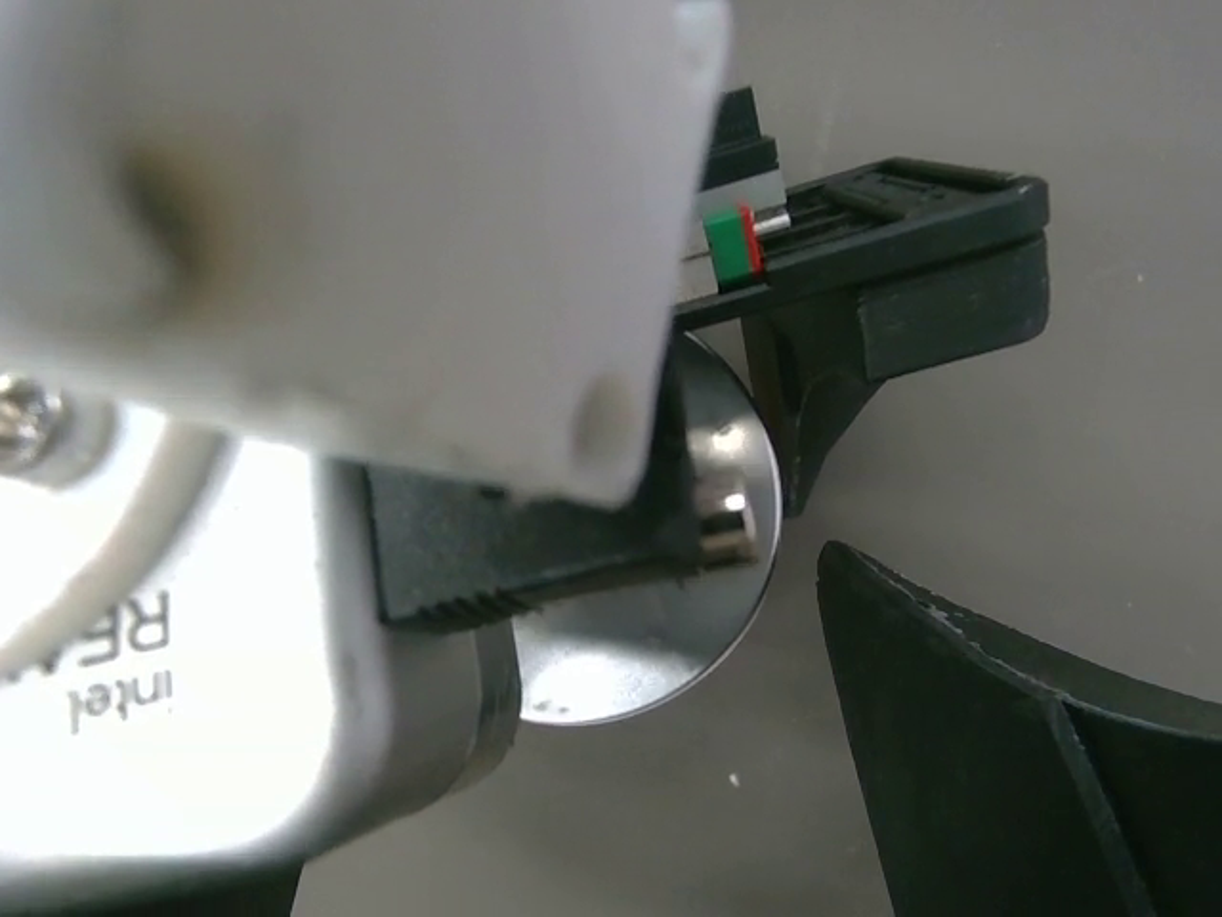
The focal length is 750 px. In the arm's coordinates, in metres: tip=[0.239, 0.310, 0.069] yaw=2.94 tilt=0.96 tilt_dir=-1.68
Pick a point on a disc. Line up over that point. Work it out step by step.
Disc: pixel (652, 650)
Going straight down, the gripper lands at: (621, 554)
Offset right in the picture ≈ 0.012 m
Offset up in the picture ≈ -0.015 m
Picture right, in the arm's axes = (cos(yaw), sin(yaw)) = (cos(2.94), sin(2.94)) = (-0.980, 0.200)
Picture up, in the arm's axes = (-sin(yaw), cos(yaw)) = (-0.200, -0.980)
Move = offset right * picture right + offset up * picture up = 0.012 * (-0.980, 0.200) + (-0.015) * (-0.200, -0.980) = (-0.009, 0.017) m
New position = tip + move = (0.239, 0.310) + (-0.009, 0.017) = (0.230, 0.327) m
Length of the move = sqrt((-0.009)^2 + 0.017^2) = 0.019 m
Lined up to begin with (within 0.02 m)? 0.019 < 0.02, so yes
